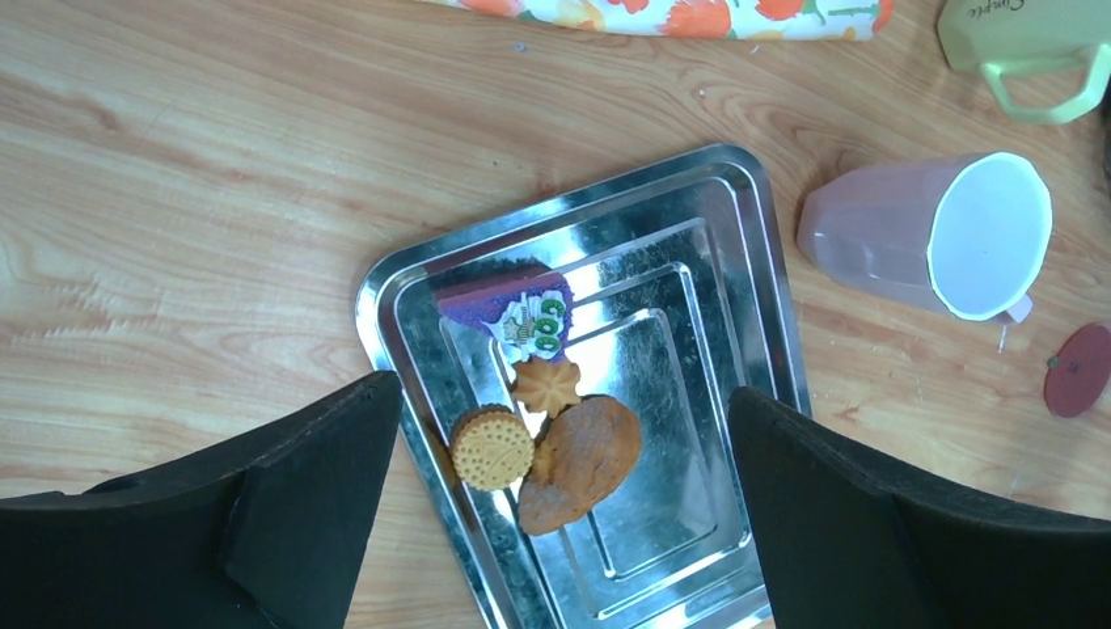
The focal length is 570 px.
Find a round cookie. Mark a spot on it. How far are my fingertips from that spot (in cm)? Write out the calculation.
Where the fingertips would meet: at (562, 391), depth ≈ 14.9 cm
Round cookie: at (491, 444), depth ≈ 33.0 cm
Forward = object depth - fingertip depth = 33.0 - 14.9 = 18.1 cm
Right of the fingertips ≈ -4.2 cm
Down from the fingertips ≈ 5.4 cm
Straight-line distance = sqrt(forward^2 + right^2 + down^2) = sqrt(18.1^2 + (-4.2)^2 + 5.4^2) = 19.3 cm
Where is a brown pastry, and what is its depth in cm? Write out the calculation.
Pixel: (588, 451)
Opposite edges: (518, 520), (630, 408)
Span in pixels = sqrt((630 - 518)^2 + (520 - 408)^2) = 158 px
True span ≈ 9.8 cm
Distance = focal length * true span / span in pixels = 570 * 9.8 / 158 = 35.4 cm
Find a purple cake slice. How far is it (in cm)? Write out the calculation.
Pixel: (515, 304)
Opposite edges: (442, 313), (570, 313)
Span in pixels = 570 - 442 = 128 px
True span ≈ 6.7 cm
Distance = focal length * true span / span in pixels = 570 * 6.7 / 128 = 29.8 cm
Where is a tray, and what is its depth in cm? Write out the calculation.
Pixel: (658, 239)
Opposite edges: (427, 488), (800, 362)
Span in pixels = sqrt((800 - 427)^2 + (488 - 362)^2) = 394 px
True span ≈ 25.6 cm
Distance = focal length * true span / span in pixels = 570 * 25.6 / 394 = 37.0 cm
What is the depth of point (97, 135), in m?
0.256
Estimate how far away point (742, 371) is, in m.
0.385
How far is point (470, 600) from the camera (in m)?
0.361
